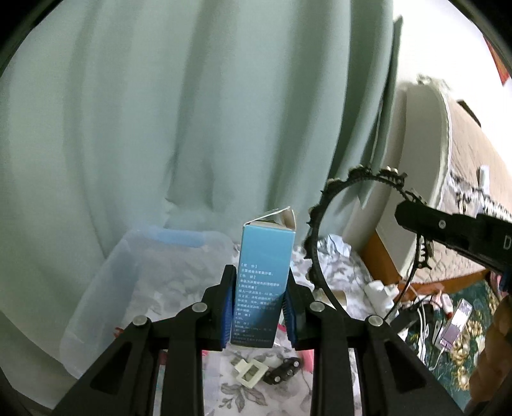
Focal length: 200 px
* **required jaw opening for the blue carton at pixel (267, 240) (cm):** 2.5
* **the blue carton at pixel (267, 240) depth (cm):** 9.2
